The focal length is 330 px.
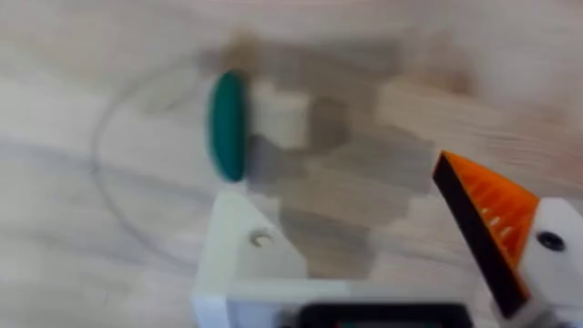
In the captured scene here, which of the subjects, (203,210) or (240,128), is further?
(203,210)

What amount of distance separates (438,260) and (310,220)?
0.431ft

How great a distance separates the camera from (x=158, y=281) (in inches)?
12.53

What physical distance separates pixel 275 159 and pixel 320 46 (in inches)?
4.32

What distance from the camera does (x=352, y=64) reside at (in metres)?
0.30

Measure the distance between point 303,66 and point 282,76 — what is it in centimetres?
2.1

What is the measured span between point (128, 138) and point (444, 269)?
0.33 m

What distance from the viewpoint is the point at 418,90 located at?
0.30 m

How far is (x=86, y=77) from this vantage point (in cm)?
29.7

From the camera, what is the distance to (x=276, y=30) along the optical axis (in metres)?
0.30

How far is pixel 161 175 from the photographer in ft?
1.01

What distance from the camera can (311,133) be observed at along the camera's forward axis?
12.11 inches

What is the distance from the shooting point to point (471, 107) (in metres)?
0.31

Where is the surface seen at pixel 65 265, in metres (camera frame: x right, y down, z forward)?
(-0.213, 0.093, 0.315)

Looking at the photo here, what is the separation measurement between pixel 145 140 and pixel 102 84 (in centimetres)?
6.2

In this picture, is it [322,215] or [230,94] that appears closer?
[230,94]

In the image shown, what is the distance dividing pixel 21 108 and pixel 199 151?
0.16 m

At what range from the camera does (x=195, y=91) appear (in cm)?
30.1

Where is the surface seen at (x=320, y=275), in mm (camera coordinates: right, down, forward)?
(30, 105, 322)

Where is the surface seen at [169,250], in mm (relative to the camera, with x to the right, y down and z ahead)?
(-113, 79, 316)
